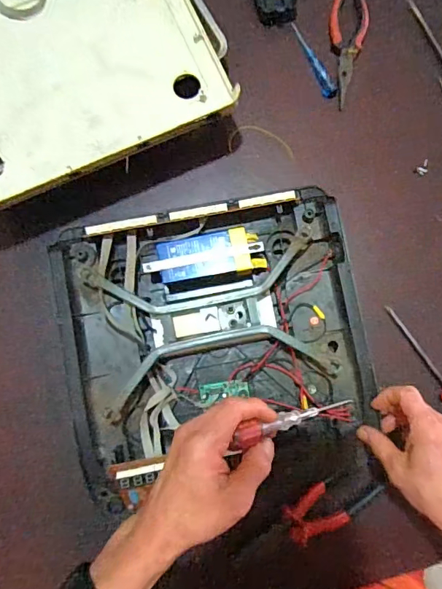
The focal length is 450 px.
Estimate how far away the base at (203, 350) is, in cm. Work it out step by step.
Opposite edges: (63, 348), (368, 348)
True size across the view ≈ 34.5 cm
Size in the image = 368 - 63 = 305 px
Distance = focal length · true size / size in the image = 450 · 34.5 / 305 = 50.9 cm
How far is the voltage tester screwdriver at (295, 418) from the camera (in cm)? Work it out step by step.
Opposite edges: (232, 451), (350, 399)
True size across the view ≈ 12.4 cm
Size in the image = √((350 - 232)² + (451 - 399)²) = 129 px
Distance = focal length · true size / size in the image = 450 · 12.4 / 129 = 43.3 cm
